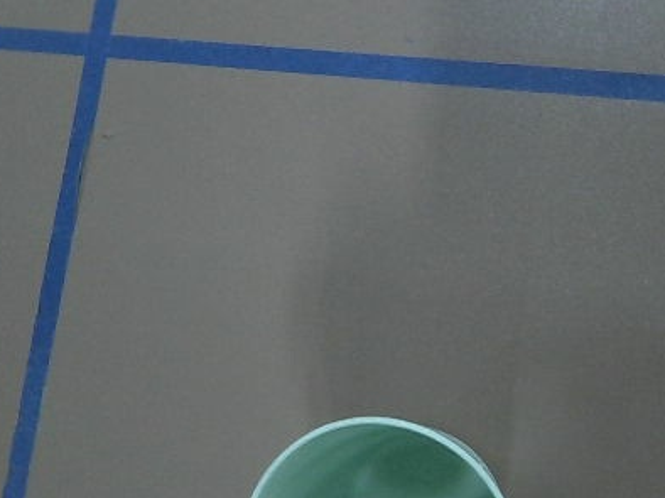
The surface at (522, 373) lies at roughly 286 millimetres from the camera.
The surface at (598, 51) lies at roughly 296 millimetres from the camera.
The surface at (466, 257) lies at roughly 297 millimetres from the camera.
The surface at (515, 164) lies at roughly 298 millimetres from the camera.
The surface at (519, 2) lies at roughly 306 millimetres from the camera.
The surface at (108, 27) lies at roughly 348 millimetres from the camera.
